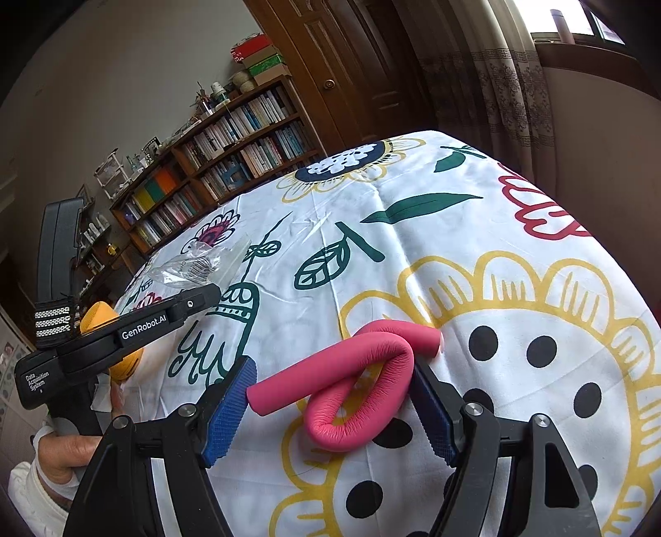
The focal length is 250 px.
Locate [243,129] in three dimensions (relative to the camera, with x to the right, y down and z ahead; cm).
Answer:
(-53.4, -96.8, 123.9)

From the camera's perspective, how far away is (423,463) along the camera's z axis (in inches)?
3.43

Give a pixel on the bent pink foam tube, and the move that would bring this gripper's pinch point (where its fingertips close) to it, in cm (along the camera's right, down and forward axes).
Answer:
(351, 380), offset (0.8, 0.4, -1.8)

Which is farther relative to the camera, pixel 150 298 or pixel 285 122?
pixel 285 122

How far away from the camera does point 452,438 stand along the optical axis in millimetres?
62

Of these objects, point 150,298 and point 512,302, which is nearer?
point 512,302

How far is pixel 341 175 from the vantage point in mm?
332

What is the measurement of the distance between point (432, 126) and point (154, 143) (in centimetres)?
190.6

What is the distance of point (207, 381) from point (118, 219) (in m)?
2.108

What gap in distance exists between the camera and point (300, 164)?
141.5 cm

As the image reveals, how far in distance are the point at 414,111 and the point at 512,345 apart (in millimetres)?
1764

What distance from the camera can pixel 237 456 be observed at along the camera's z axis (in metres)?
0.121

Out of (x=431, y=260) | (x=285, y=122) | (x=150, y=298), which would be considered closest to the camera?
(x=431, y=260)

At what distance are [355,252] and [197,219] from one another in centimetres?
174.9

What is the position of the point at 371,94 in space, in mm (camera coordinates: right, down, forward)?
(246, -1257, 1260)

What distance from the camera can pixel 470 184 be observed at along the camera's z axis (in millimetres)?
206

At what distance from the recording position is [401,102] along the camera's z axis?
1279 mm

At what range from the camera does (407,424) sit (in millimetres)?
103
